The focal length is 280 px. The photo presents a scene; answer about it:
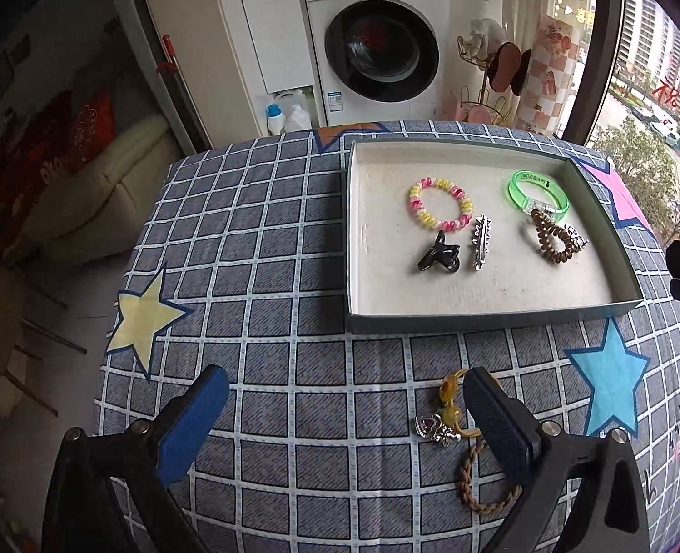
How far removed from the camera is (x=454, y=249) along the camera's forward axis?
21.7 centimetres

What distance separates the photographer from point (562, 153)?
0.30 meters

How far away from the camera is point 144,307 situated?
0.815 feet

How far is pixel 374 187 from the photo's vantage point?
0.29 m

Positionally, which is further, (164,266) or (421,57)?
(421,57)

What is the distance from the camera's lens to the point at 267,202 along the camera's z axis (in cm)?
30.1

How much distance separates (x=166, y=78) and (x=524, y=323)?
124.0 cm

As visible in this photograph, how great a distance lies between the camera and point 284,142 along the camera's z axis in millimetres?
357

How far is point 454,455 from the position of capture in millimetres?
153

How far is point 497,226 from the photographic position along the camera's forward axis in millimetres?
243

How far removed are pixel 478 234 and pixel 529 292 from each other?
7.0 centimetres

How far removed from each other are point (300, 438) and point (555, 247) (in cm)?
29.0

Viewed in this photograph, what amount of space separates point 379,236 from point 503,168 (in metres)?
0.20

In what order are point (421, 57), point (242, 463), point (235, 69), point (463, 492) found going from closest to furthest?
point (463, 492)
point (242, 463)
point (235, 69)
point (421, 57)

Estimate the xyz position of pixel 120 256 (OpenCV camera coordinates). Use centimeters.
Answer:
(-109.1, -10.8, 107.6)

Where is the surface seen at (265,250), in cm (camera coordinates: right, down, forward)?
(-7.2, -2.5, 26.5)

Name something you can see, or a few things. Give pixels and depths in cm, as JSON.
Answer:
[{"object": "tray", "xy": [483, 324], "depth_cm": 18.3}]
